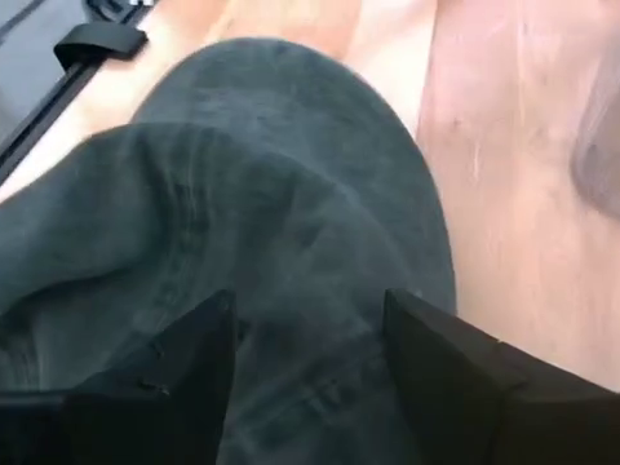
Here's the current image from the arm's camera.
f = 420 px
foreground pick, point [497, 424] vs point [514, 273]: point [497, 424]
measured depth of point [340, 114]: 15 centimeters
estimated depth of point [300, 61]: 15 centimeters
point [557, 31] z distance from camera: 25 centimeters
